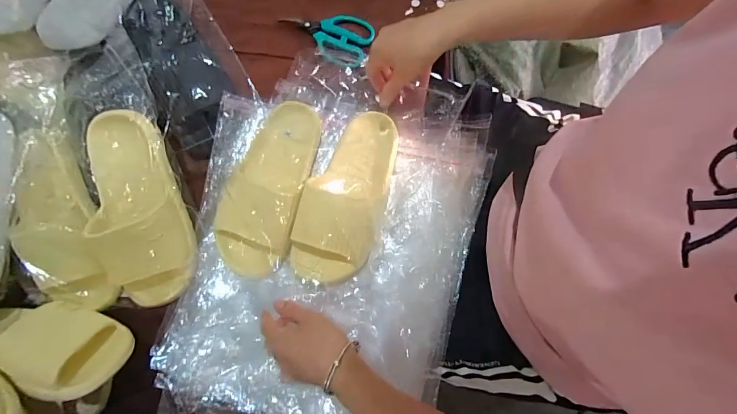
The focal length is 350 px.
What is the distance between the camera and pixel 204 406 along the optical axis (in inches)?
17.39

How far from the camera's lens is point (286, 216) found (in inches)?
17.14

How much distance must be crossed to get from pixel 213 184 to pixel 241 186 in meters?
0.075

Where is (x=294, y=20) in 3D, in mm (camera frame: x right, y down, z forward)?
(-119, -300, 567)

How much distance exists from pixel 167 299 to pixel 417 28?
465 mm

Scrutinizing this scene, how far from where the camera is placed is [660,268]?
0.187 metres

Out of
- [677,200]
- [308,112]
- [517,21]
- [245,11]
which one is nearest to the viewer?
[677,200]

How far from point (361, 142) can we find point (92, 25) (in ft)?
1.250

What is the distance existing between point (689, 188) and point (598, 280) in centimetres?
7.2

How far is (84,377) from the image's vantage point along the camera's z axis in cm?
39.5

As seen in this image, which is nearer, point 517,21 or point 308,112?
point 517,21

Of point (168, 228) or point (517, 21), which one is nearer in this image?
point (517, 21)

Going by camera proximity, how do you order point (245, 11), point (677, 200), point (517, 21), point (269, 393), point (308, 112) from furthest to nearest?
point (245, 11) > point (308, 112) > point (269, 393) > point (517, 21) > point (677, 200)

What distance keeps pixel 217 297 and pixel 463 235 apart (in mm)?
328

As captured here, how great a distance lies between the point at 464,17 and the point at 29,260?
58.7 cm

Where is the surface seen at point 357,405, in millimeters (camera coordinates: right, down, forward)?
(-9, 174, 310)

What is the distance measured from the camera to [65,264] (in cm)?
44.5

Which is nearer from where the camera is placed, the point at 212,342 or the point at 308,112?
the point at 212,342

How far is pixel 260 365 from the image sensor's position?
0.453 metres

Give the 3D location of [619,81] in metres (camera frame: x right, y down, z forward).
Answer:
(0.620, -0.310, 0.875)

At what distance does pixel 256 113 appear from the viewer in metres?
0.516

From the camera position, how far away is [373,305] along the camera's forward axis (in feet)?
1.500

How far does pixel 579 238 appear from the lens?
0.251m
